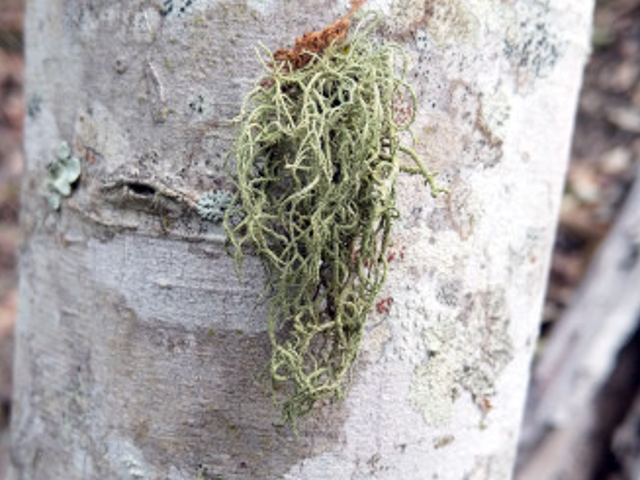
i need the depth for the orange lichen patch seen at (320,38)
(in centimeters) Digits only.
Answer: 21.1
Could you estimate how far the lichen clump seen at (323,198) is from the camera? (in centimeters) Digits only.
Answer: 20.7
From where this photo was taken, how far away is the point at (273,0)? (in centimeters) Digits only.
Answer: 21.6
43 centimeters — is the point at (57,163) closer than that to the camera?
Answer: yes
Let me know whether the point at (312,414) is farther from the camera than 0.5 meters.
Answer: no
